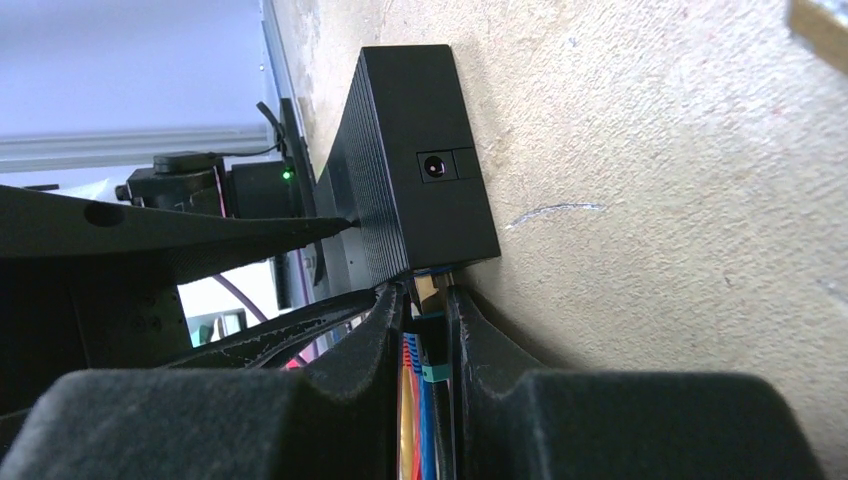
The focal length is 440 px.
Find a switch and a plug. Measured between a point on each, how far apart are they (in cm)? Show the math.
Switch: at (410, 170), depth ≈ 12.1 cm
Plug: at (432, 373), depth ≈ 13.9 cm
Offset across the image ≈ 6.2 cm
Depth offset = 13.9 - 12.1 = 1.8 cm
Straight-line distance = sqrt(offset across the image^2 + depth offset^2) = sqrt(6.2^2 + 1.8^2) = 6.5 cm
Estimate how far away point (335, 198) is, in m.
0.19
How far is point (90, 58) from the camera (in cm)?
56.6
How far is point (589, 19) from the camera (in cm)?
8.2
